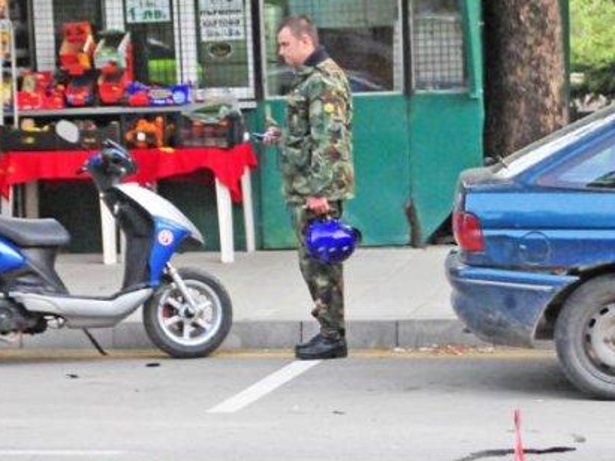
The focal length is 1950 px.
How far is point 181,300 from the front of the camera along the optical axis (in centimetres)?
1225

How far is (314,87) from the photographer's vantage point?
11.9m

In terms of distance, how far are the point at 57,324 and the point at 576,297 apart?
3517 millimetres

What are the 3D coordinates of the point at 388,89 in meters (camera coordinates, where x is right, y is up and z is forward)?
(0.68, 1.19, 16.44)

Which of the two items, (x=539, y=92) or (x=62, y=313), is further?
(x=539, y=92)

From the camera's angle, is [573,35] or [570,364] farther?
[573,35]

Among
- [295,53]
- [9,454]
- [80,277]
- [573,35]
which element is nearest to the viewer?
[9,454]

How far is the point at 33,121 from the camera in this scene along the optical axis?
53.9 ft

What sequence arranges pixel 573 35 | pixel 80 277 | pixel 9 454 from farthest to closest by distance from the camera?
pixel 573 35 → pixel 80 277 → pixel 9 454

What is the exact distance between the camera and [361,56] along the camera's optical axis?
16505 millimetres

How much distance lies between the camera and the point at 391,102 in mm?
16341

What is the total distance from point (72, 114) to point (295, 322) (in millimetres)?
4238

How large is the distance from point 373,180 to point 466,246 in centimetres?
591

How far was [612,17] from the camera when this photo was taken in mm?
29489

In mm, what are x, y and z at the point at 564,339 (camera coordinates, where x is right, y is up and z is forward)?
(1346, -567, 10203)

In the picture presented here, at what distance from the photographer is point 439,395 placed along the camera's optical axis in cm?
1059

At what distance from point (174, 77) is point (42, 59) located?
1.14m

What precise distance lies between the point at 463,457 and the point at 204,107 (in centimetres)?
731

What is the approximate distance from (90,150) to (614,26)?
48.4 feet

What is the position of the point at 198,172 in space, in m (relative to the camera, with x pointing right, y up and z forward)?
(-0.92, 0.48, 16.42)

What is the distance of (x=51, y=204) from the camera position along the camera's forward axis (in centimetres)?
1685

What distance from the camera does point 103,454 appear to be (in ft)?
29.9

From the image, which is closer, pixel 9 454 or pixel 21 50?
pixel 9 454
